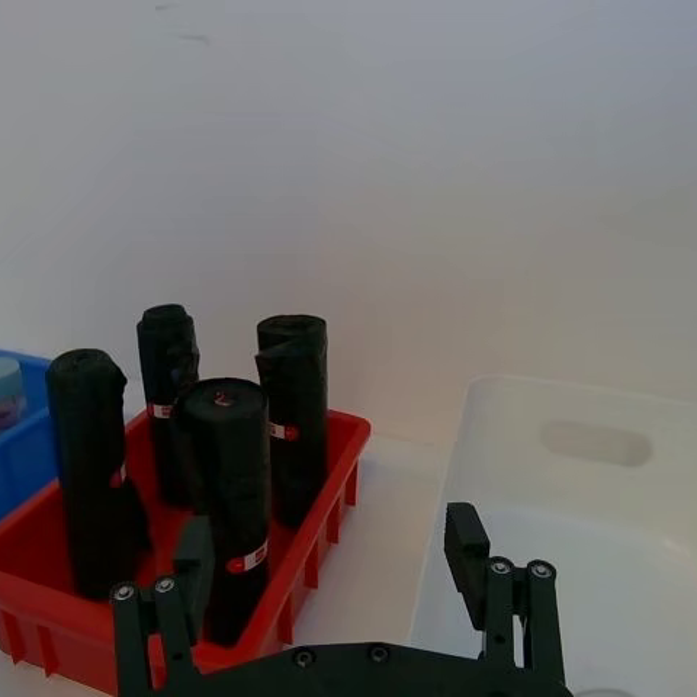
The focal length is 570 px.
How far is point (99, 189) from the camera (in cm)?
57.7
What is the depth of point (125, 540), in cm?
36.3
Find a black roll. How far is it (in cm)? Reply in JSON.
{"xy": [294, 340], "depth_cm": 37.1}
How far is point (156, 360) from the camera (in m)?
0.401
